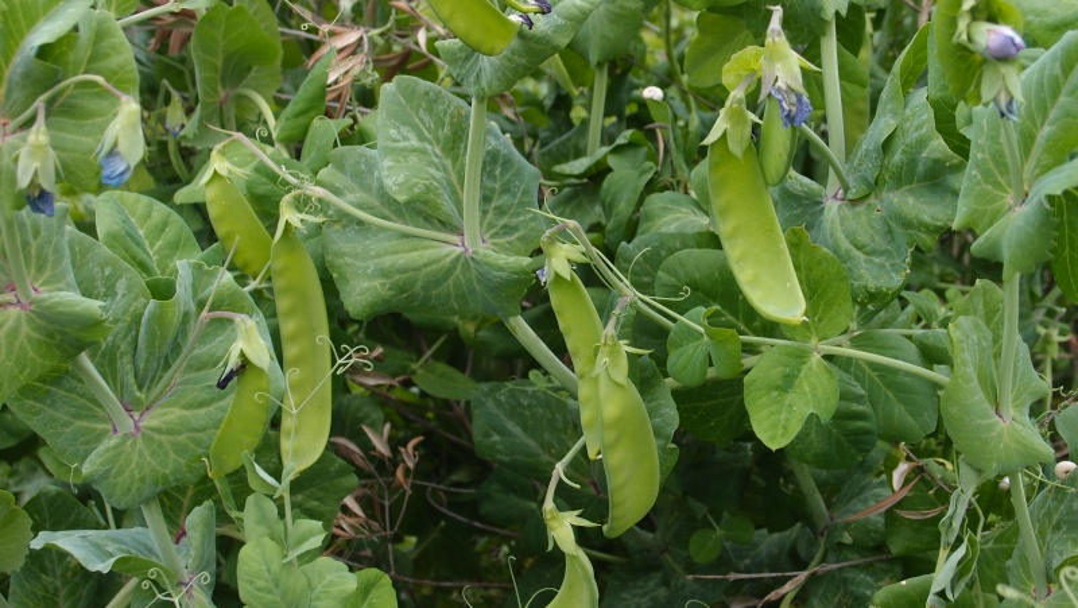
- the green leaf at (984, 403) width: 4 centimetres
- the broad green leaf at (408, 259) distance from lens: 60 centimetres
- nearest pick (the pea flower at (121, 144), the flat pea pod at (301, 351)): the pea flower
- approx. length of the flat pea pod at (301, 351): 8 centimetres
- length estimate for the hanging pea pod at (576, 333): 7 centimetres
